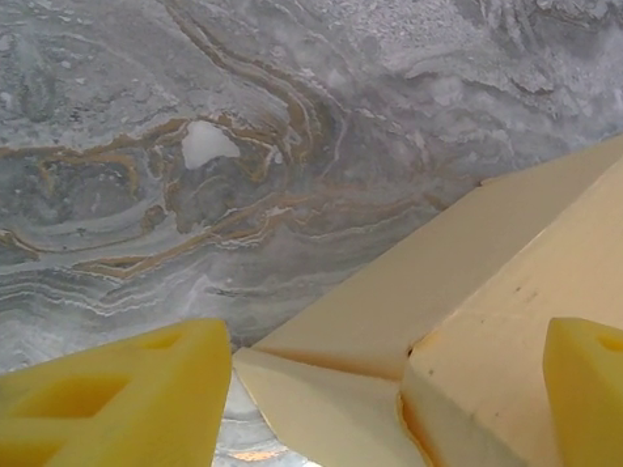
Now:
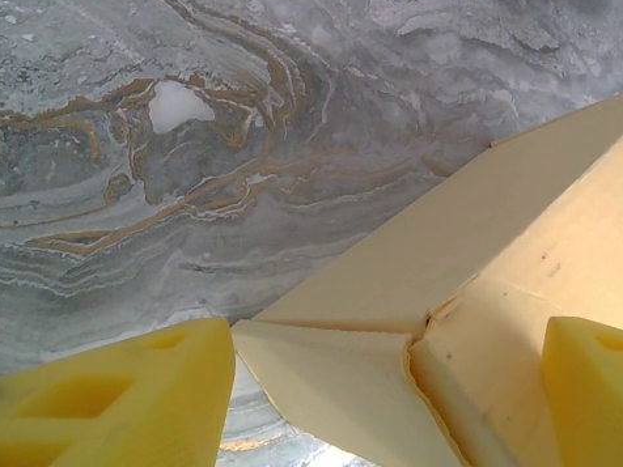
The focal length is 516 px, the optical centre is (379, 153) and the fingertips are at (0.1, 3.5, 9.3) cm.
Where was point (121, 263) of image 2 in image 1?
[153, 286]
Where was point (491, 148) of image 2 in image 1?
[480, 187]
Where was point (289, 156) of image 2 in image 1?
[305, 190]
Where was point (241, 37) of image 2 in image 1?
[265, 80]
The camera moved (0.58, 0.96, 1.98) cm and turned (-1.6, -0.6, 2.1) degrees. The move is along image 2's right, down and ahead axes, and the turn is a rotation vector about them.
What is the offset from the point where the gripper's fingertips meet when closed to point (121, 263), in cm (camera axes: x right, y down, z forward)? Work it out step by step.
Match in image 1: (153, 286)
Lens distortion: small
Without the rotation = (153, 286) rotated by (1.6, 0.6, -2.1) degrees = (166, 278)
Disparity in x = 166 − 121 = 45 px
Pixels from centre = 166 − 379 = -213 px
Depth = (focal length × move right − pixels from centre × move ahead) ÷ disparity = (516 × 0.58 − (-213) × 1.98) ÷ 45 = (299.28 − (-421.74)) ÷ 45 = 721.02 ÷ 45 = 16.0 cm
Right of the camera = (x − centre x) × depth ÷ focal length = (121 − 379) × 16.0 ÷ 516 = -8.0 cm
Down from the camera = (y − centre y) × depth ÷ focal length = (263 − 153) × 16.0 ÷ 516 = 3.4 cm
From the fingertips = (right, down, depth) − fingertips = (-8.0, 3.4, 16.0) − (0.1, 3.5, 9.3) = (-8.1, -0.1, 6.7) cm
Between the fingers? no
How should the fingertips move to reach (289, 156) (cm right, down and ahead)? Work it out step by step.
Match in image 1: (305, 190)
Lens distortion: small
Without the rotation = (305, 190) rotated by (1.6, 0.6, -2.1) degrees = (312, 178)
Disparity in x = 312 − 289 = 23 px
Pixels from centre = 312 − 379 = -67 px
Depth = (focal length × move right − pixels from centre × move ahead) ÷ disparity = (516 × 0.58 − (-67) × 1.98) ÷ 23 = (299.28 − (-132.66)) ÷ 23 = 431.94 ÷ 23 = 18.8 cm
Right of the camera = (x − centre x) × depth ÷ focal length = (289 − 379) × 18.8 ÷ 516 = -3.3 cm
Down from the camera = (y − centre y) × depth ÷ focal length = (156 − 153) × 18.8 ÷ 516 = 0.1 cm
From the fingertips = (right, down, depth) − fingertips = (-3.3, 0.1, 18.8) − (0.1, 3.5, 9.3) = (-3.4, -3.4, 9.5) cm
Between the fingers? no
